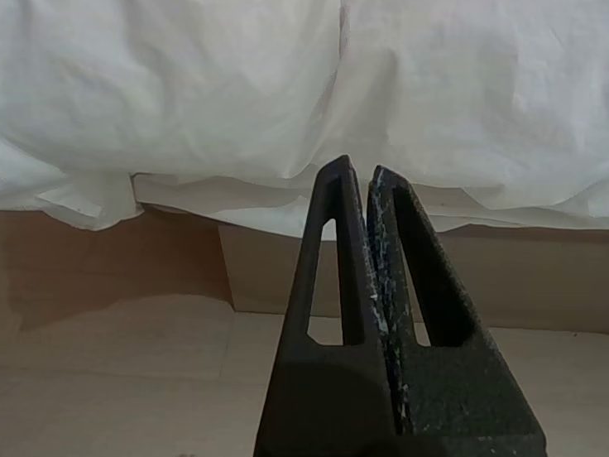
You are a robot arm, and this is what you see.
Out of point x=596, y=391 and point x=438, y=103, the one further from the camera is point x=596, y=391.
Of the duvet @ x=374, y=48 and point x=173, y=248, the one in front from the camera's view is the duvet @ x=374, y=48.
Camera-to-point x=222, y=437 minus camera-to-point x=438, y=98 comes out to 33cm.
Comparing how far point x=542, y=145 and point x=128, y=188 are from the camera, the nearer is point x=542, y=145.
